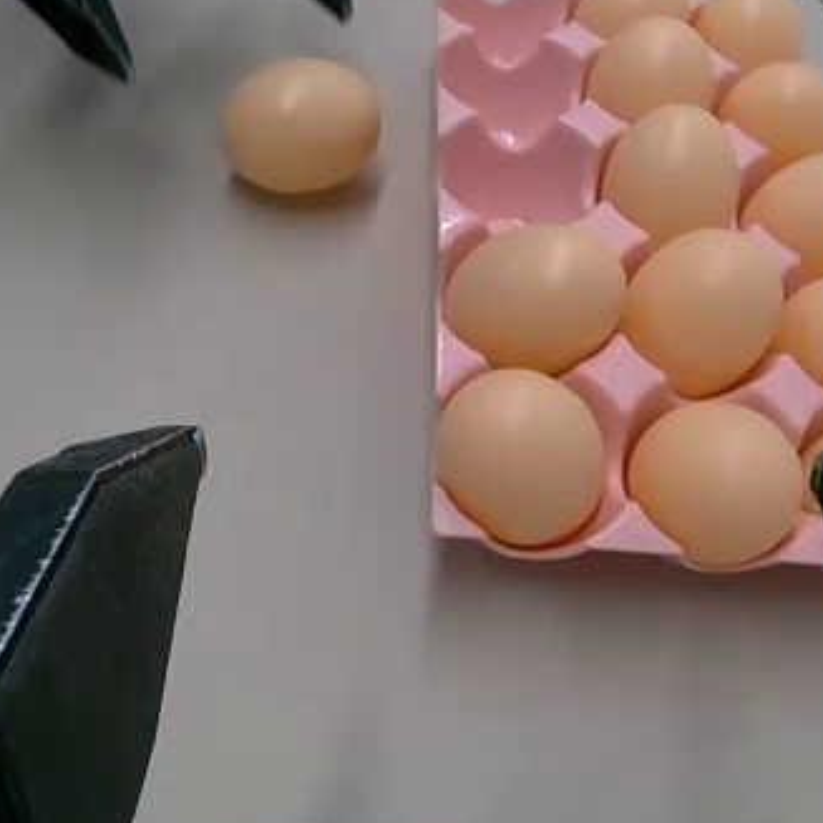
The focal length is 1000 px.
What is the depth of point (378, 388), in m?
0.28
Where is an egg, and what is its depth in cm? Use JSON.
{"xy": [522, 461], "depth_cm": 22.4}
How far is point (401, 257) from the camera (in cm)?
31.0
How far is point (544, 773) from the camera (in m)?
0.22
